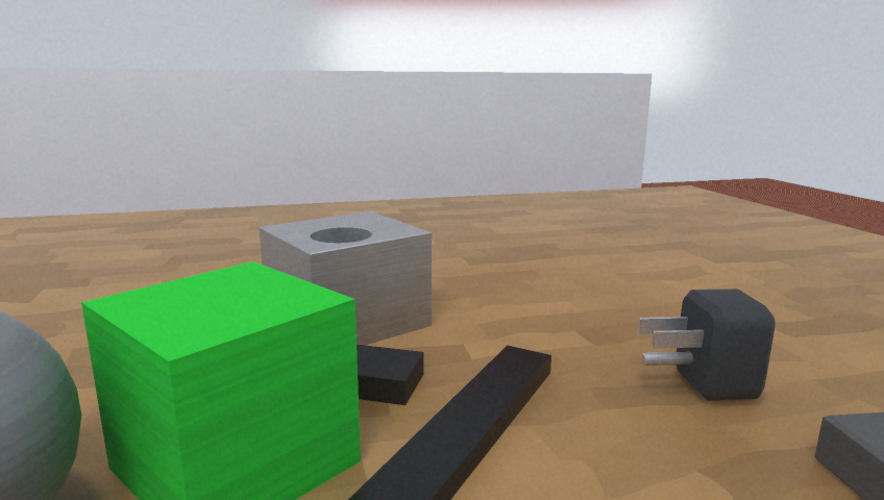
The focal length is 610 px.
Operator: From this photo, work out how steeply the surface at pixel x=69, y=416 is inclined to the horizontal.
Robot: 88°
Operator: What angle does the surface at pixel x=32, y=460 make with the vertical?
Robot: 0°
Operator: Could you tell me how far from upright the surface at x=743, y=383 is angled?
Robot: 0°
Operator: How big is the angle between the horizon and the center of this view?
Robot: 16°
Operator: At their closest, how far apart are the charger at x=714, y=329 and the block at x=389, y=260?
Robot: 3.8 in
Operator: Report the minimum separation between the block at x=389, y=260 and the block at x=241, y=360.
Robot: 1.4 in
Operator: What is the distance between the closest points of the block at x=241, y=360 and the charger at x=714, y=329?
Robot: 4.3 in
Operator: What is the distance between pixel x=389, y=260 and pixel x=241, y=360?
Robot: 4.9 in
